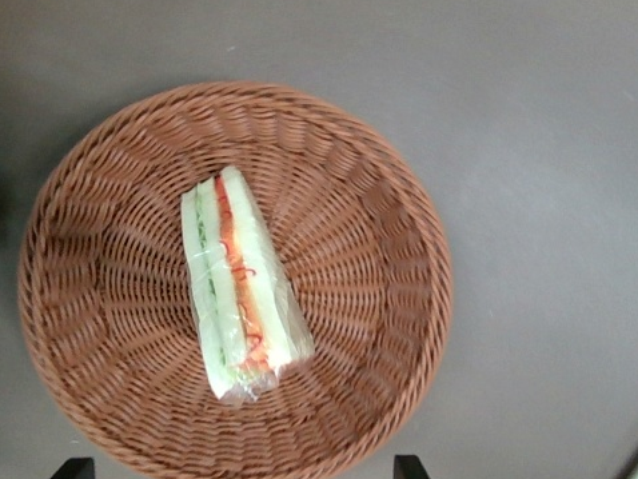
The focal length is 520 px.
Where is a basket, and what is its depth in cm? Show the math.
Pixel: (102, 372)
Opposite edges: (19, 288), (451, 288)
Span in pixels = 451 − 19 = 432 px
Real span ≈ 28.9 cm
Depth = focal length × real span ÷ span in pixels = 520 × 28.9 ÷ 432 = 34.8 cm
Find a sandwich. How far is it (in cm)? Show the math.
Pixel: (240, 287)
Opposite edges: (191, 303), (281, 267)
Span in pixels = √((281 − 191)² + (303 − 267)²) = 97 px
Real span ≈ 6.0 cm
Depth = focal length × real span ÷ span in pixels = 520 × 6.0 ÷ 97 = 32.2 cm
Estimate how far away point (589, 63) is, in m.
0.39
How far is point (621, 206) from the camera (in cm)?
41.1
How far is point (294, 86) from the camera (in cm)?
37.7
